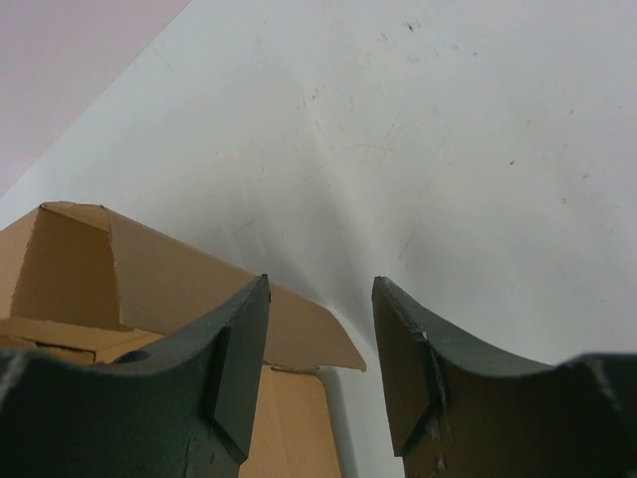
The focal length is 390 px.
I'd like the distance from the camera to the spot at pixel (52, 263).

7.6 inches

I'd like the distance from the camera to the spot at pixel (355, 182).

12.2 inches

I'd like the distance from the camera to the spot at pixel (219, 369).

3.1 inches

I'd like the distance from the camera to the spot at pixel (202, 218).

15.4 inches

I'd like the distance from the camera to the spot at pixel (328, 464).

10.9 inches

I'd like the distance from the camera to the spot at pixel (329, 53).

13.6 inches

More than 7 inches between the camera and the spot at pixel (416, 44)?

yes

